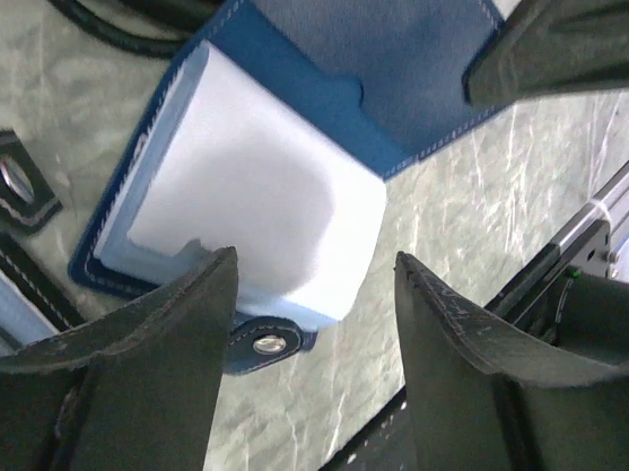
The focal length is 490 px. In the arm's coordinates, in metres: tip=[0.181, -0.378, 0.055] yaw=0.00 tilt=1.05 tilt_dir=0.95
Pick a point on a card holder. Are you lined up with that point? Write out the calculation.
Card holder: pixel (254, 189)
Where the gripper would land if lowered straight down: (273, 250)
Error right in the image ≈ -0.008 m
Error up in the image ≈ 0.021 m
Image right, in the arm's axes = (cos(yaw), sin(yaw)) = (cos(0.00), sin(0.00)) = (1.000, 0.000)
Image up, in the arm's axes = (-sin(yaw), cos(yaw)) = (0.000, 1.000)
Move = error right * image right + error up * image up = -0.008 * (1.000, 0.000) + 0.021 * (0.000, 1.000) = (-0.008, 0.021) m
Goal = tip + move = (0.181, -0.378) + (-0.008, 0.021) = (0.173, -0.357) m
Distance to move = sqrt((-0.008)^2 + 0.021^2) = 0.022 m
Lined up (within 0.02 m)? 0.022 >= 0.02, so no
